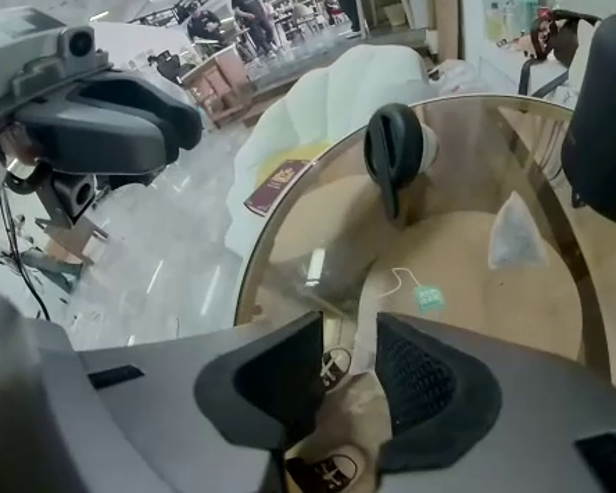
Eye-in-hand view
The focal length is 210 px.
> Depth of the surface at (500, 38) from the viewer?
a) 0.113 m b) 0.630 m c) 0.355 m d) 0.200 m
c
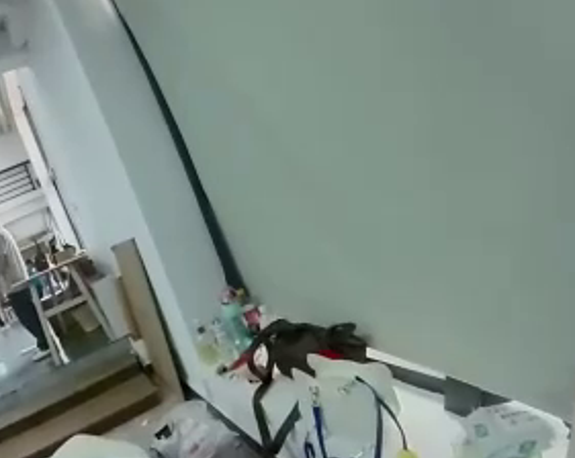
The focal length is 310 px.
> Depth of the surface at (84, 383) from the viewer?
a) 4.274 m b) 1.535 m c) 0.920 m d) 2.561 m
b
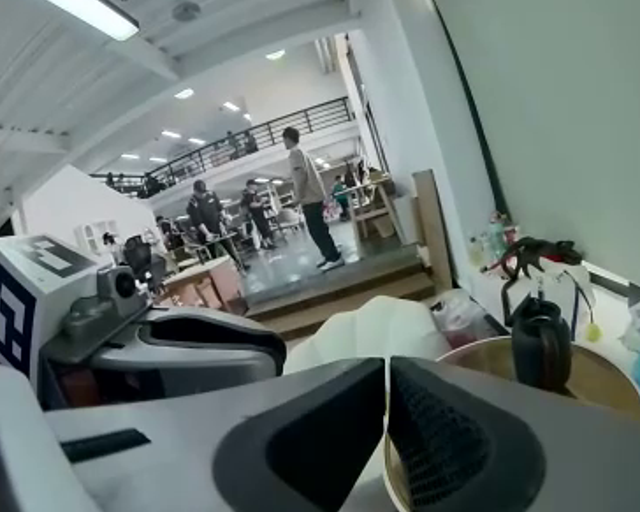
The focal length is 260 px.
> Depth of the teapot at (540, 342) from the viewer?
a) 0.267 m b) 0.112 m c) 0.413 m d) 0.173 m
c
